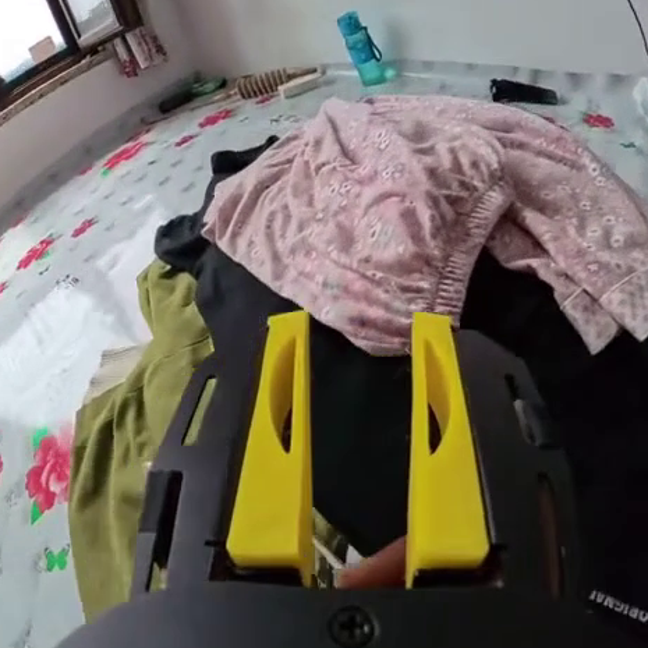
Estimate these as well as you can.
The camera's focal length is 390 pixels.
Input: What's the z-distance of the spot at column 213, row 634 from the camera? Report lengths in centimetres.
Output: 4.3
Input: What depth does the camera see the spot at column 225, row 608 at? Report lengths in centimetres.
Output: 4.7
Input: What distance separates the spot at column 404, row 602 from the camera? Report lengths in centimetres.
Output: 4.7
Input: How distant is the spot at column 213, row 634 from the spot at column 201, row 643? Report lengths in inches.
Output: 0.1
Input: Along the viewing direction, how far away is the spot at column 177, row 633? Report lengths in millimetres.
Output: 43
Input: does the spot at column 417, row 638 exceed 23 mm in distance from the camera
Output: yep
